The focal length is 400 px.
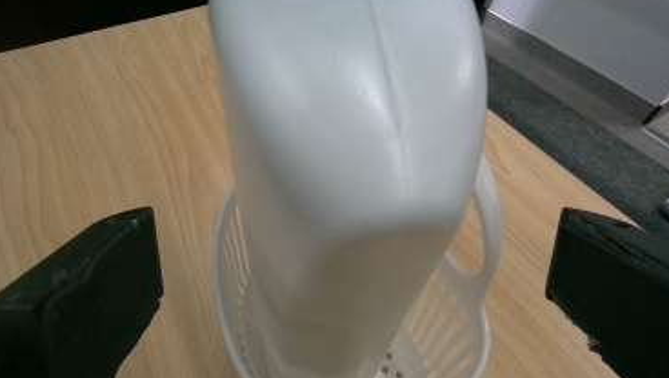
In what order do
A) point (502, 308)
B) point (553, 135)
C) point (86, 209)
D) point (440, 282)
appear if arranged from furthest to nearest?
point (553, 135), point (86, 209), point (502, 308), point (440, 282)

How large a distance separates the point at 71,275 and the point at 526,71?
5.380 feet

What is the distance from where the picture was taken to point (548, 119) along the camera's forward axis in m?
1.275

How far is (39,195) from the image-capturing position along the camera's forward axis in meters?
0.284

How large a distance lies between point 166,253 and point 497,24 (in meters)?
1.653

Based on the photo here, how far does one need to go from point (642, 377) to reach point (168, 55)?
439mm

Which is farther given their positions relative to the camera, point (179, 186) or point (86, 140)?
point (86, 140)

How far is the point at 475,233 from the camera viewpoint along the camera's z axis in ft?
0.941

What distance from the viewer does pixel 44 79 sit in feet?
1.219

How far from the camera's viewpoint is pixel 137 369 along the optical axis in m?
0.213

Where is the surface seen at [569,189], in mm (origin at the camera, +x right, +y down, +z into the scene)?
(186, 1, 319)

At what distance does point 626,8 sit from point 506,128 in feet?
3.941

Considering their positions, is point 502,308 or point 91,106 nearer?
point 502,308

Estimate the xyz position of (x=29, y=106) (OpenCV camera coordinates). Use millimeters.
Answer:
(-277, -75, 346)

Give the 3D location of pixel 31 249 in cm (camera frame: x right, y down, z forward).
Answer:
(-20.4, 4.1, 25.5)

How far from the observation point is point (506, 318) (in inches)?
9.73

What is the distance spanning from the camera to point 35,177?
0.294 meters

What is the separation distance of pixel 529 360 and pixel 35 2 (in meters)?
1.253

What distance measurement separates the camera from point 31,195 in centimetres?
28.3

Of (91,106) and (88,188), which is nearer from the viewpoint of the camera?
(88,188)

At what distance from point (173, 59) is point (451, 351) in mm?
376

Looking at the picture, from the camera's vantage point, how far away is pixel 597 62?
132.7cm

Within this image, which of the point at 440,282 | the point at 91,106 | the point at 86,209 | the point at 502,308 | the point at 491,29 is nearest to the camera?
the point at 440,282
